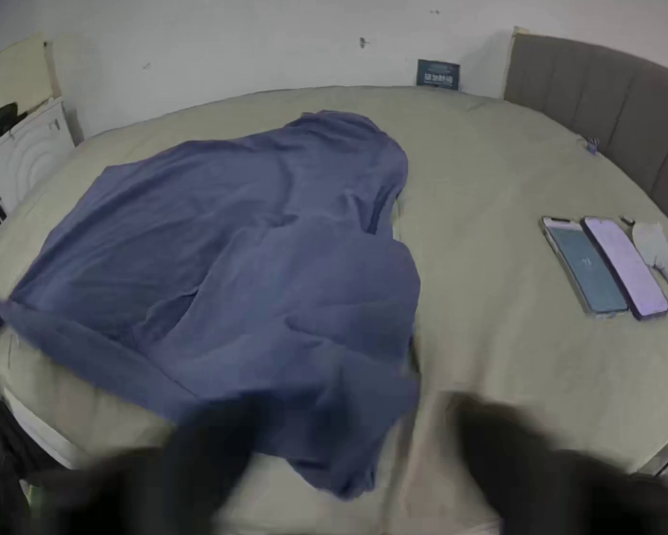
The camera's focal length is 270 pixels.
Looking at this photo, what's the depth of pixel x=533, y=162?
0.353 metres.
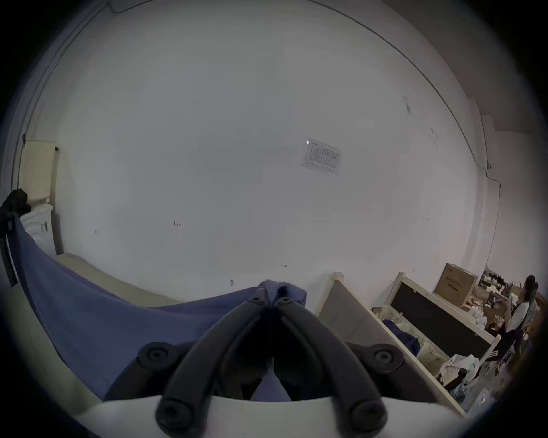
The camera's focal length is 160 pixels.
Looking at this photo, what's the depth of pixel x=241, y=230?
0.811 metres.
